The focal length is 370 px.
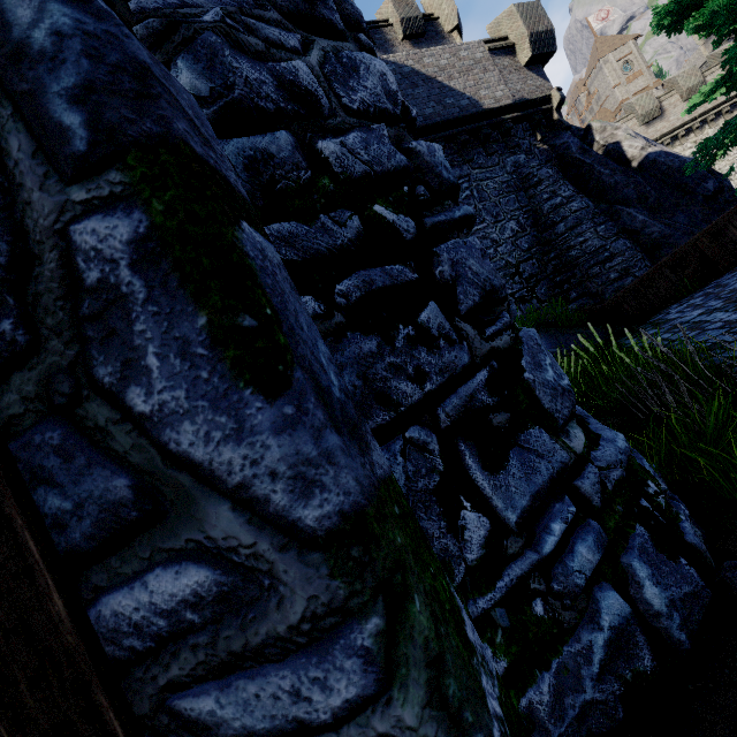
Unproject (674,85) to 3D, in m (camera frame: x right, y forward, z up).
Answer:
(21.71, 26.17, 20.08)

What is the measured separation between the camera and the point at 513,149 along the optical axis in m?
13.0

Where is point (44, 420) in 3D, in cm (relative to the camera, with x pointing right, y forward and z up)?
(-65, 74, -11)

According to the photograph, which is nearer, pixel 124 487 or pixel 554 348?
pixel 124 487

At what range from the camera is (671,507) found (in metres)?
2.05

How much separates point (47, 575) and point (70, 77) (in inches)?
36.5

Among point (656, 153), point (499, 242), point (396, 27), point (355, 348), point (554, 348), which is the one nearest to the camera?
point (355, 348)

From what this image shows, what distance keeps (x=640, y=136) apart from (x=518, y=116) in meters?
5.24

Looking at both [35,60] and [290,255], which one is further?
[290,255]

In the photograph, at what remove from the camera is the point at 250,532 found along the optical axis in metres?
0.68

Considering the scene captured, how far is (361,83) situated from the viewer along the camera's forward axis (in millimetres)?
2008

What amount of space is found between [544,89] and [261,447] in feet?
57.7

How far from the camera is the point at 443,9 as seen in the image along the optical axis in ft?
58.9

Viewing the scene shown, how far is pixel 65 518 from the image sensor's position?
745mm

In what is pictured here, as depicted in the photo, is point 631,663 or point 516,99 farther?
point 516,99

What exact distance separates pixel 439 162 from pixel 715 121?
125 feet

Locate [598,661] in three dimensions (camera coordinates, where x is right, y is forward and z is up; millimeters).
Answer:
(921, 1477, -1174)

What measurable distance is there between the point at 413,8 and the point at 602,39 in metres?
72.6

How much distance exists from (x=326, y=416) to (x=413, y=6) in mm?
23600

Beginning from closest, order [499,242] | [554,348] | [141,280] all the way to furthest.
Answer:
[141,280]
[554,348]
[499,242]

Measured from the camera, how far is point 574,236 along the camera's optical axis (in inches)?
473

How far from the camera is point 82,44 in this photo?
2.32 feet

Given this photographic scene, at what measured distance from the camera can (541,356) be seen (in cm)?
211
